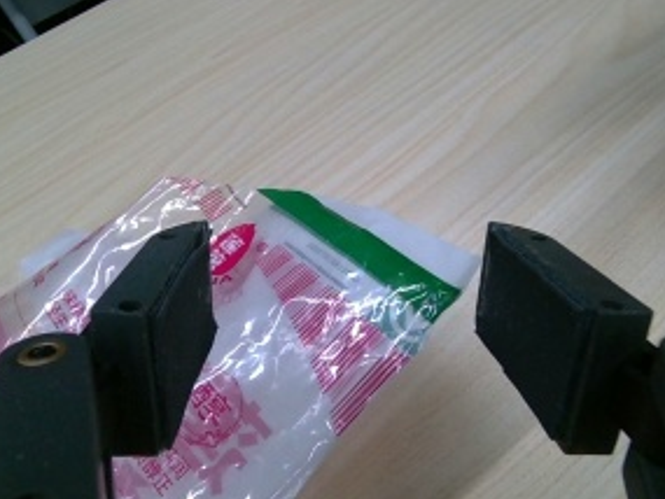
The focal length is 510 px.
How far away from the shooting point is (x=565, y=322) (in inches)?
3.02

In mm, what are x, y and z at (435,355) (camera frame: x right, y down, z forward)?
(34, 35, 167)

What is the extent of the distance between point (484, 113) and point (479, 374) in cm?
13.0

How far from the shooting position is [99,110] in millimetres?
304

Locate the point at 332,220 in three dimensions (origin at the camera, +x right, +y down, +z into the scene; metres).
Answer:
(0.000, -0.009, 0.165)

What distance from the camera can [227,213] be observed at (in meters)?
0.176

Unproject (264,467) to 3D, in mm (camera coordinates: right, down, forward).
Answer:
(-17, 53, 122)

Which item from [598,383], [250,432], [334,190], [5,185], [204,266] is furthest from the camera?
[5,185]

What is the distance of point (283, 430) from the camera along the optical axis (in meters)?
0.125

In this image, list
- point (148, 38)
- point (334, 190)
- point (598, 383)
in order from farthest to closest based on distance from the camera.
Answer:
point (148, 38)
point (334, 190)
point (598, 383)

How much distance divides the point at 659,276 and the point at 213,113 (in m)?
0.221

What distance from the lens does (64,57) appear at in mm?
362

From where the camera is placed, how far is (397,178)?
221 millimetres

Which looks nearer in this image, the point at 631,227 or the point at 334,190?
the point at 631,227

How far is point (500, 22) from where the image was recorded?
28.2 centimetres

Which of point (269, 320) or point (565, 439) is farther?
point (269, 320)

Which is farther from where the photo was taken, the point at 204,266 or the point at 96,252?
the point at 96,252

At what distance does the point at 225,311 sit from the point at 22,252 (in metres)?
0.147

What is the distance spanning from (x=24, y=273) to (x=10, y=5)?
144.5 cm

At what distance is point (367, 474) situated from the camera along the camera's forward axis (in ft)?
0.482

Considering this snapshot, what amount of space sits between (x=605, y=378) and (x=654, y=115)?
185mm

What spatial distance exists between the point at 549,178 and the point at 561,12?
127mm

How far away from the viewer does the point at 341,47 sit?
0.296 metres
